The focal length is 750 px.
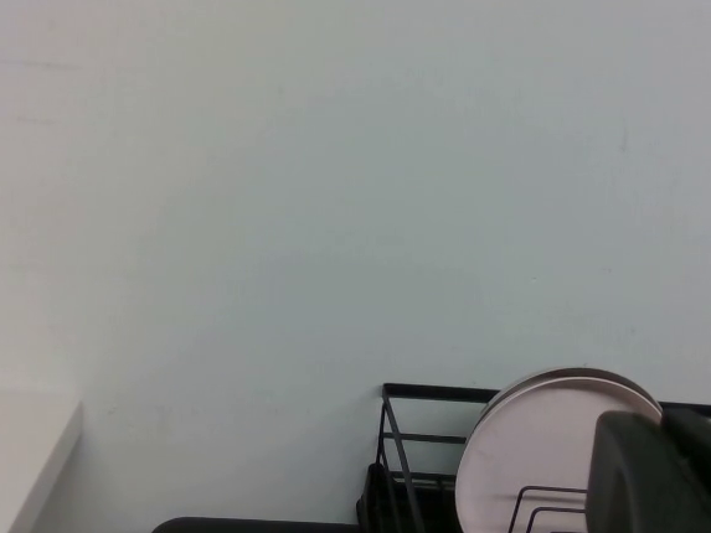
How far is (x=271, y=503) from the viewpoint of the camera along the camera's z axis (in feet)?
2.538

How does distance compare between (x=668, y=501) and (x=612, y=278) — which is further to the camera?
(x=612, y=278)

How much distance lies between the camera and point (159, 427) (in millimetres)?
736

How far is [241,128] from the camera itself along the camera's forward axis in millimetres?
640

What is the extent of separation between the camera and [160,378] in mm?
719

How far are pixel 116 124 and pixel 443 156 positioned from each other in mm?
280

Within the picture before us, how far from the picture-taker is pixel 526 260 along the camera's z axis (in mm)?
705

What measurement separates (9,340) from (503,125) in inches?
19.14

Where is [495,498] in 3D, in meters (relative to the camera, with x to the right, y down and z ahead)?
(0.129, 0.214, 0.688)

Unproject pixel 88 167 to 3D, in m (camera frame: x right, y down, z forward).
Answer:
(-0.226, -0.084, 0.643)

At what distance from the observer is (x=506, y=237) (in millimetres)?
695

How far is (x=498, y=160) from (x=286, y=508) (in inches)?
16.30

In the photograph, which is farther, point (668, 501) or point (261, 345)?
point (261, 345)

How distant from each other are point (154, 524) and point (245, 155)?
1.294ft

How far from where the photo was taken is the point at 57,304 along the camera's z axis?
0.685 meters

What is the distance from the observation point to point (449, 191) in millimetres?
675
